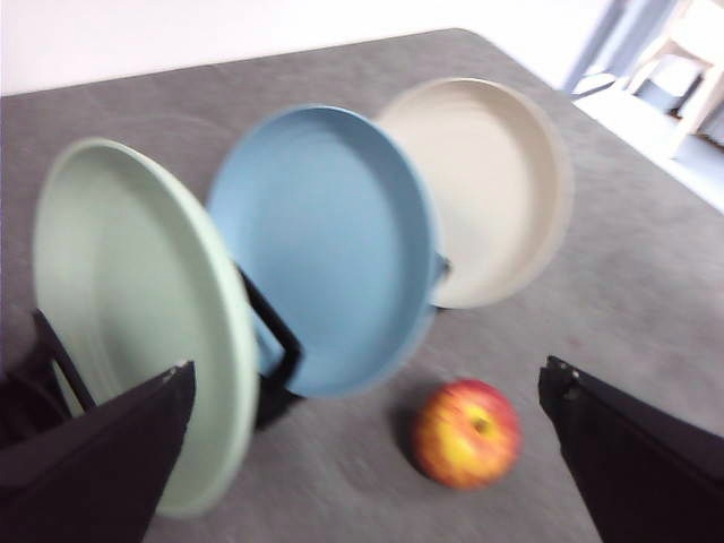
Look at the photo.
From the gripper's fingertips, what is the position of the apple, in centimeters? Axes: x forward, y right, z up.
21.5, 6.5, -8.2
